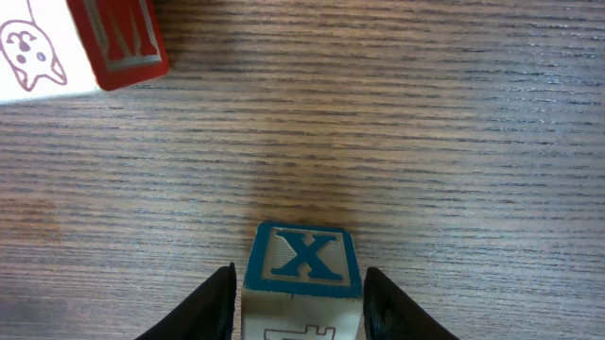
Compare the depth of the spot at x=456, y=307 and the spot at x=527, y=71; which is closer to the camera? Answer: spot at x=527, y=71
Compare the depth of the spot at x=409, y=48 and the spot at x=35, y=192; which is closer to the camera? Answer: spot at x=409, y=48
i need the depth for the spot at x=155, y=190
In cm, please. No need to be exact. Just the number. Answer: 10
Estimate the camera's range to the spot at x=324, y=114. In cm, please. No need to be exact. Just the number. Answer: 8
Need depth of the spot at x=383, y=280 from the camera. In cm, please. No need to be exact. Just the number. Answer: 8
